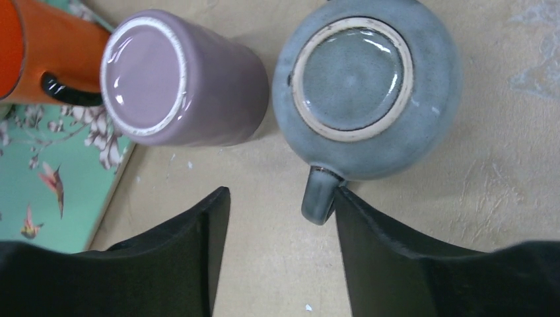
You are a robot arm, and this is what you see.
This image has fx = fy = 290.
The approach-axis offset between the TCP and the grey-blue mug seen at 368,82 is 2.2 centimeters.
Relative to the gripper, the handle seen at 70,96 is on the left.
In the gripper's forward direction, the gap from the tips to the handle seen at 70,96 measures 9.5 centimeters.
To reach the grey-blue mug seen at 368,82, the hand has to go right.
